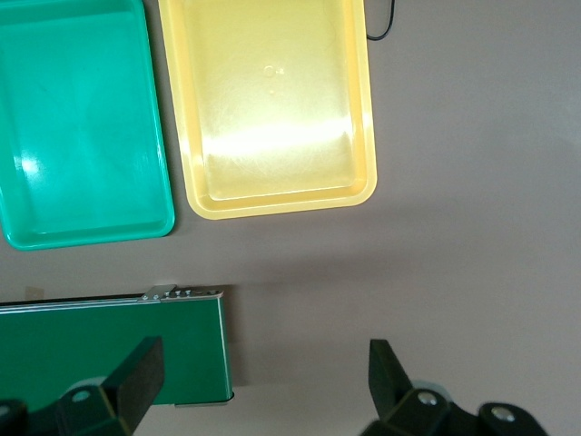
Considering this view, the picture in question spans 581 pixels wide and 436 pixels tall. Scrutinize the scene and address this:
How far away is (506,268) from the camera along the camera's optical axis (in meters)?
0.525

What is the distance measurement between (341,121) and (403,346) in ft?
1.168

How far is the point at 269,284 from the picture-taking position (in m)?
0.534

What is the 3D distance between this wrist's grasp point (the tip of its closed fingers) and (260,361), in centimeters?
42.3

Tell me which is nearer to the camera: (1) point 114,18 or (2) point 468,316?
(1) point 114,18

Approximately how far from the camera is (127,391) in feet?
0.384

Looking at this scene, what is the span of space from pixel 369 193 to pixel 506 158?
0.684ft

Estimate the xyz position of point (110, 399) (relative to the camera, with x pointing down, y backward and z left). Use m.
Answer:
(0.058, -0.111, 0.058)

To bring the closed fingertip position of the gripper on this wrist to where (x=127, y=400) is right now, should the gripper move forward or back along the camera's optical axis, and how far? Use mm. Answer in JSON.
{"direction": "back", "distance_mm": 47}

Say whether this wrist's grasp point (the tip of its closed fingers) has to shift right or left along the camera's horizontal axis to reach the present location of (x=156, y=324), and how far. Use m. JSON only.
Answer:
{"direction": "left", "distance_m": 0.173}

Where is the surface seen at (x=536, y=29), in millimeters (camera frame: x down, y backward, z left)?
(-261, -478, -334)

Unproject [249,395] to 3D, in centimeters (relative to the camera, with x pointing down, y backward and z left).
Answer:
(28.3, -56.1, 7.0)

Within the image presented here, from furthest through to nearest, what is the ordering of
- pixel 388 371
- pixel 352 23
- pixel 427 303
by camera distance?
pixel 427 303 > pixel 352 23 > pixel 388 371

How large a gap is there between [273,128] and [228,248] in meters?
0.188

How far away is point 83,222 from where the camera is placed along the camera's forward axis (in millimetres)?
524

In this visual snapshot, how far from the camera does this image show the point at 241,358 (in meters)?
0.552

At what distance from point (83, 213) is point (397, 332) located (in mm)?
511

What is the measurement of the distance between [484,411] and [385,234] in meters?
0.432

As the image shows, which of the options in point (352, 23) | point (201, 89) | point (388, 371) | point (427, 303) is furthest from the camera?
point (427, 303)

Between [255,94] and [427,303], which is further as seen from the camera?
[427,303]

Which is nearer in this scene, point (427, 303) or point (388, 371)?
point (388, 371)

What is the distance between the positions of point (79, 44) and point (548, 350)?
2.737ft

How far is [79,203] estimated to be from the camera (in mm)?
521

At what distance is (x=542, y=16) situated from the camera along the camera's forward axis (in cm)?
47.6

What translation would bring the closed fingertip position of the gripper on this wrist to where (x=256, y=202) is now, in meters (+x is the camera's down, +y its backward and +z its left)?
(-0.085, -0.340, 0.041)

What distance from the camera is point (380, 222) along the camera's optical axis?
20.41 inches

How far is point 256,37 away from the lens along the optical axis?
48.5cm
